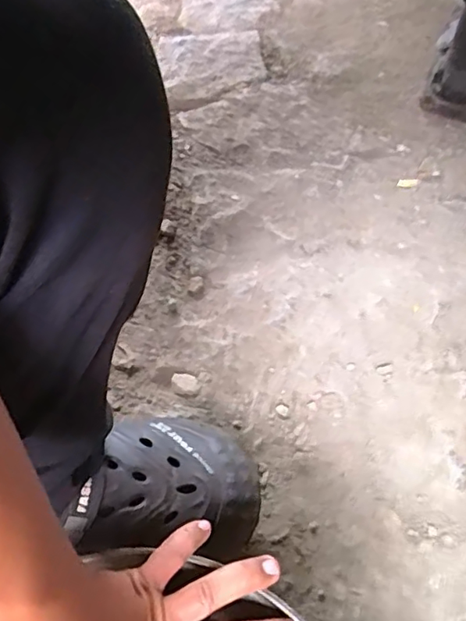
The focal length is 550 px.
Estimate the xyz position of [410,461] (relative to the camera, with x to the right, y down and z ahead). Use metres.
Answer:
(0.167, 0.142, 0.529)

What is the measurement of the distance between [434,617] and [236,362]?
0.915 ft

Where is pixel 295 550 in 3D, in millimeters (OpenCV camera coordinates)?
(54, 209, 489)

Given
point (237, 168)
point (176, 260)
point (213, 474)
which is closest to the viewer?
point (213, 474)

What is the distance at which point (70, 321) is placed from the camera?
0.738 ft

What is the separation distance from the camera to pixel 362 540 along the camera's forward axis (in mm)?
496

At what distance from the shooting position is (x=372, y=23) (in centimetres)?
90.5

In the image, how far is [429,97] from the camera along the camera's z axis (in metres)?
0.78

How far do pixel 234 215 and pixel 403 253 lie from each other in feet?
0.68

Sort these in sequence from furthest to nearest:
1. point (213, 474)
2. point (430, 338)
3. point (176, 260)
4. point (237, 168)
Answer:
point (237, 168) > point (176, 260) > point (430, 338) > point (213, 474)

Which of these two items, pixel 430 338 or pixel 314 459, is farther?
pixel 430 338

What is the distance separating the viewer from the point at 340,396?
0.56 metres

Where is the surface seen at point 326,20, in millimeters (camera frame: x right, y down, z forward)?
(164, -509, 952)

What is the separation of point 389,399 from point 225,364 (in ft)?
0.56

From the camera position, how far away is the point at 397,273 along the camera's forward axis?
64.4 centimetres

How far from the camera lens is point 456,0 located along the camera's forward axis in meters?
0.96

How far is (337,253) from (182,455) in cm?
32.0

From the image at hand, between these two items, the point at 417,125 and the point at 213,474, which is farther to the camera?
the point at 417,125

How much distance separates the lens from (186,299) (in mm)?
630

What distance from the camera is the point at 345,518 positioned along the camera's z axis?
0.51m

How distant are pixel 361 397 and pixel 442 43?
0.66 metres

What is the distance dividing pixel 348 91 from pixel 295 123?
12.2 centimetres

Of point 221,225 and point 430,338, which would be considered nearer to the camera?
point 430,338
